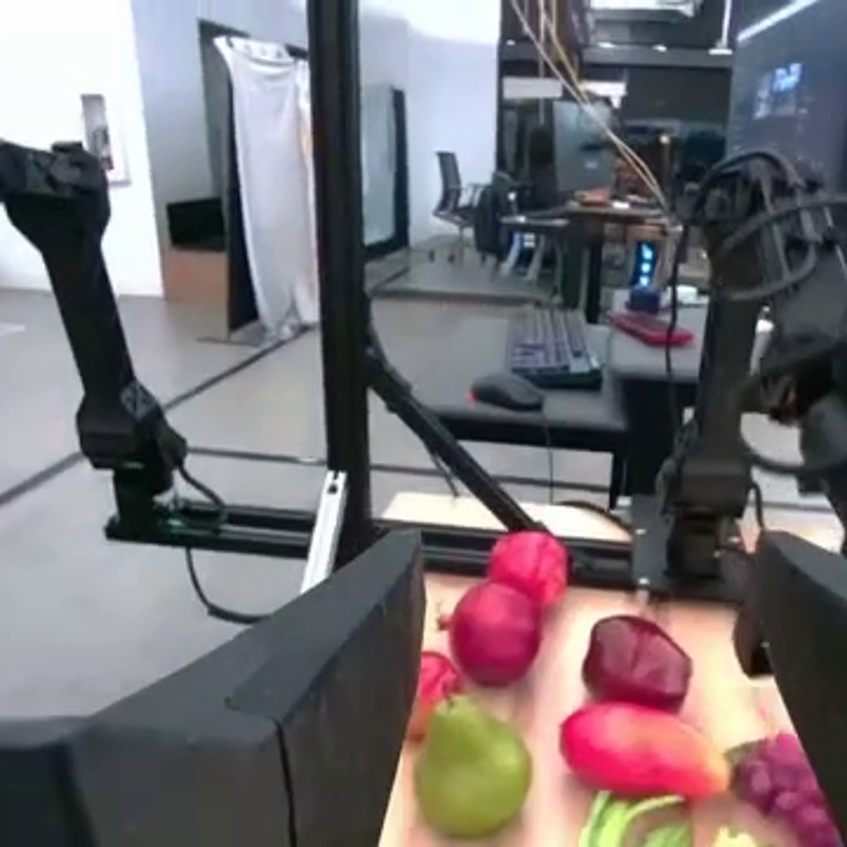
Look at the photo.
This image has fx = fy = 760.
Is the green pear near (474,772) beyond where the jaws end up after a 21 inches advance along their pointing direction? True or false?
false
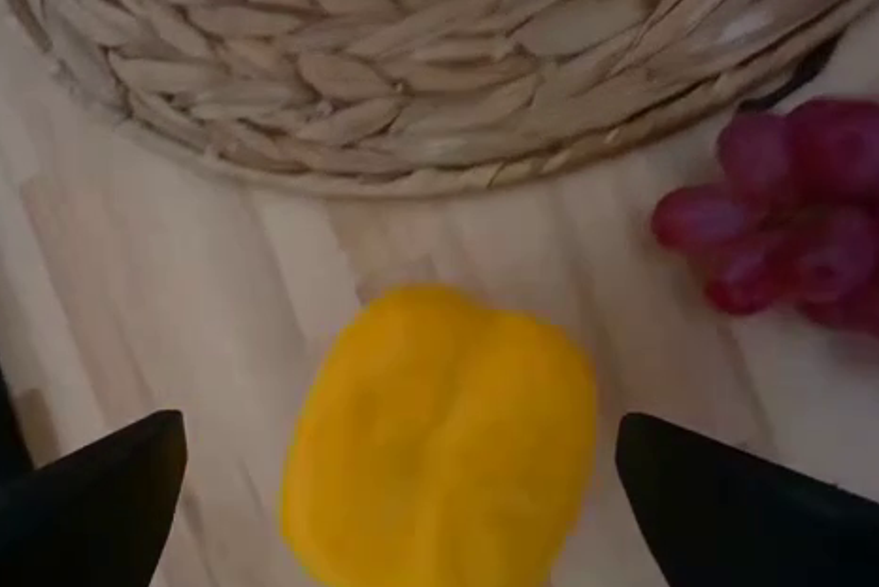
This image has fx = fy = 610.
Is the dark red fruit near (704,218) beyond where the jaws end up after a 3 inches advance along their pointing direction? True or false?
false
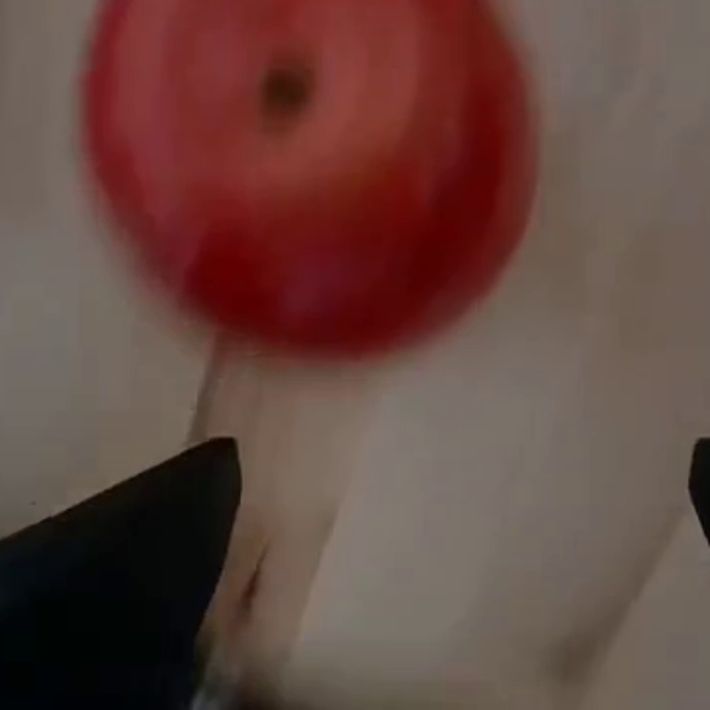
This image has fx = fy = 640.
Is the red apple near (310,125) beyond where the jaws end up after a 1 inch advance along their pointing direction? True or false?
true
